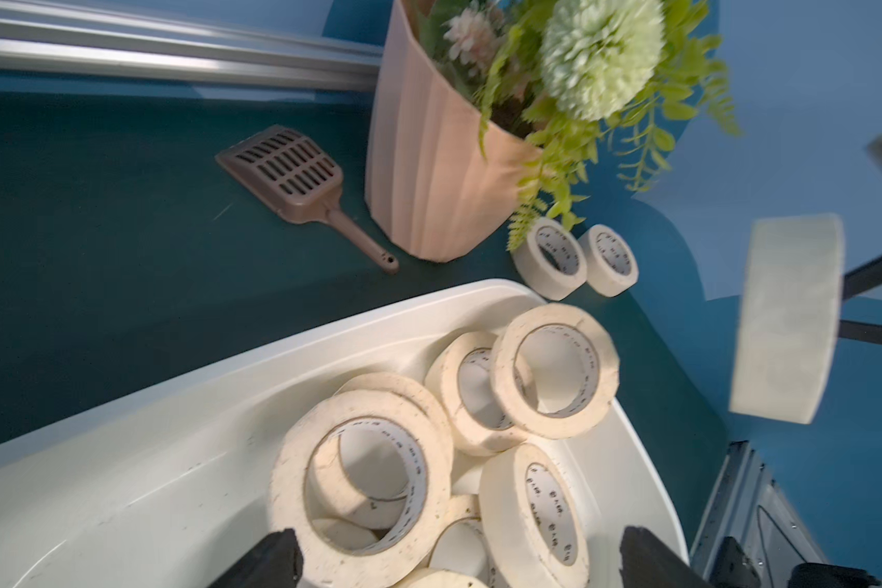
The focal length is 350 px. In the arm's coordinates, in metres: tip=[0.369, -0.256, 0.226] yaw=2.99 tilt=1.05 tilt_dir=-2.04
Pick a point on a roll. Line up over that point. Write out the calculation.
Roll: at (532, 530)
Spot straight below the gripper: (340, 527)
Error right in the picture ~ 0.131 m
Error up in the picture ~ -0.002 m
Picture right, in the arm's axes = (cos(yaw), sin(yaw)) = (cos(2.99), sin(2.99)) = (-0.989, 0.151)
Picture up, in the arm's axes = (-sin(yaw), cos(yaw)) = (-0.151, -0.989)
Move = error right * picture right + error up * picture up = 0.131 * (-0.989, 0.151) + (-0.002) * (-0.151, -0.989) = (-0.129, 0.022) m
Target = tip + move = (0.369, -0.256) + (-0.129, 0.022) = (0.240, -0.234) m
Length of the move = sqrt((-0.129)**2 + 0.022**2) = 0.131 m
Lined up before the move (within 0.02 m)? 0.131 >= 0.02, so no
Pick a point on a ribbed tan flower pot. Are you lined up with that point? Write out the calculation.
Ribbed tan flower pot: at (439, 195)
Spot straight below the gripper: (340, 527)
Error right in the picture ~ 0.038 m
Error up in the picture ~ 0.253 m
Picture right, in the arm's axes = (cos(yaw), sin(yaw)) = (cos(2.99), sin(2.99)) = (-0.989, 0.151)
Picture up, in the arm's axes = (-sin(yaw), cos(yaw)) = (-0.151, -0.989)
Move = error right * picture right + error up * picture up = 0.038 * (-0.989, 0.151) + 0.253 * (-0.151, -0.989) = (-0.076, -0.244) m
Target = tip + move = (0.369, -0.256) + (-0.076, -0.244) = (0.293, -0.500) m
Length of the move = sqrt((-0.076)**2 + (-0.244)**2) = 0.256 m
Lined up (within 0.02 m)? 0.256 >= 0.02, so no
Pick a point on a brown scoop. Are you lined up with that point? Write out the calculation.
Brown scoop: at (287, 171)
Spot straight below the gripper: (340, 527)
Error right in the picture ~ -0.092 m
Error up in the picture ~ 0.279 m
Picture right, in the arm's axes = (cos(yaw), sin(yaw)) = (cos(2.99), sin(2.99)) = (-0.989, 0.151)
Picture up, in the arm's axes = (-sin(yaw), cos(yaw)) = (-0.151, -0.989)
Move = error right * picture right + error up * picture up = -0.092 * (-0.989, 0.151) + 0.279 * (-0.151, -0.989) = (0.049, -0.290) m
Target = tip + move = (0.369, -0.256) + (0.049, -0.290) = (0.418, -0.546) m
Length of the move = sqrt(0.049**2 + (-0.290)**2) = 0.294 m
Lined up (within 0.02 m)? 0.294 >= 0.02, so no
